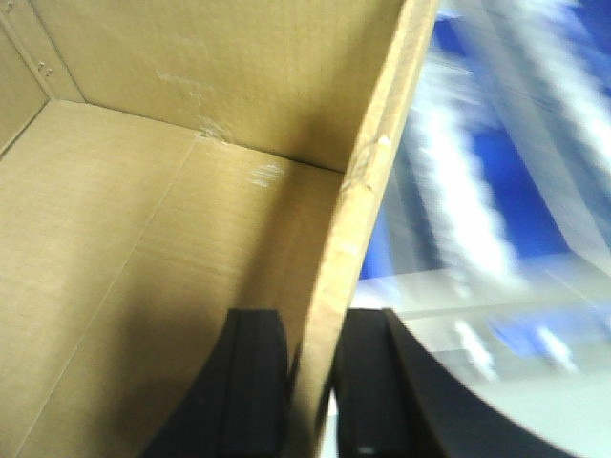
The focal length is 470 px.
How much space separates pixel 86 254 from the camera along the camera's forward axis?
12.49 inches

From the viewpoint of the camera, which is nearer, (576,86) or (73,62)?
(73,62)

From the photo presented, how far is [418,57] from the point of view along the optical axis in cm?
14.2

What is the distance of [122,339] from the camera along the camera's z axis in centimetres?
28.8

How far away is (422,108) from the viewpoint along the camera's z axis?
46.1 centimetres

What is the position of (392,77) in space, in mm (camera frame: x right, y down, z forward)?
(24, -37, 130)

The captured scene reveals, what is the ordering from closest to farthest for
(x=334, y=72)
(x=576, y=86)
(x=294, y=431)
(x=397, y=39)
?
(x=294, y=431) < (x=397, y=39) < (x=334, y=72) < (x=576, y=86)

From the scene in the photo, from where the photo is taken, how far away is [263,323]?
0.100m

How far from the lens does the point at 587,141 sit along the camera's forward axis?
437 mm

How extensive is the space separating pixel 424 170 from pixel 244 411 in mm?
363

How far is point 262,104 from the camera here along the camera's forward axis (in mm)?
314

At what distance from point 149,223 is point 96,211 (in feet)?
0.129

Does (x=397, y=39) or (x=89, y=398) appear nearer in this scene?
(x=397, y=39)

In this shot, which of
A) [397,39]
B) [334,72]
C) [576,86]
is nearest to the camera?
[397,39]

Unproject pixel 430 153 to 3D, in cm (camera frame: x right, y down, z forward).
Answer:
(11.1, -5.4, 42.3)

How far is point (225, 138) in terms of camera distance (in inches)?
14.17

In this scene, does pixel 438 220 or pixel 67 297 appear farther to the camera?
pixel 438 220

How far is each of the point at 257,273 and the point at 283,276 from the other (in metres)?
0.017

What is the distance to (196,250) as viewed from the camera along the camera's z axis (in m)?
0.319

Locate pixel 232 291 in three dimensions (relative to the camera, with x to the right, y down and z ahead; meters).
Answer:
(-0.047, 0.051, 0.304)

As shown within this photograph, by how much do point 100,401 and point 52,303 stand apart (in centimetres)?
7.3

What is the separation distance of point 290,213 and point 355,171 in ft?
0.733

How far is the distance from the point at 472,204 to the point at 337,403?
1.066 ft
